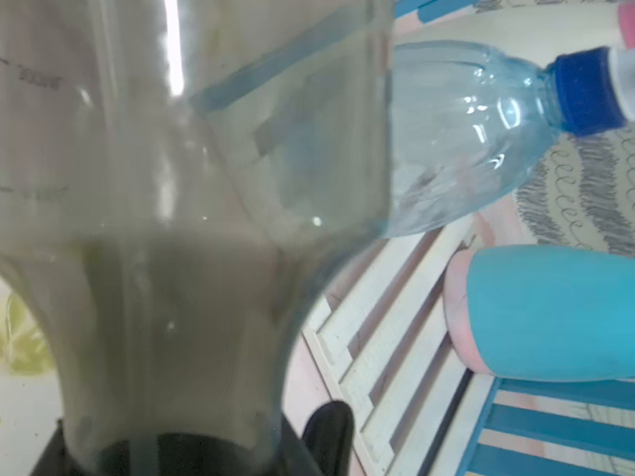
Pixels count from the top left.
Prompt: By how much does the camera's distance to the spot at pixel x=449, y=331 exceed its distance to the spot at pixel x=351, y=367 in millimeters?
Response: 92 mm.

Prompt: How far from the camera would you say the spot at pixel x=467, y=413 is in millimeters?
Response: 416 mm.

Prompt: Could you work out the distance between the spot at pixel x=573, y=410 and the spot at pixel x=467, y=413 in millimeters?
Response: 68 mm.

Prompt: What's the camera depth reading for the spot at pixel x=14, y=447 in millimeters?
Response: 176 mm.

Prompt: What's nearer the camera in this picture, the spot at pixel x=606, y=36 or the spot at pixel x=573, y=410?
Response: The spot at pixel x=606, y=36.

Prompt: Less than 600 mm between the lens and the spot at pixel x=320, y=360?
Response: Yes.

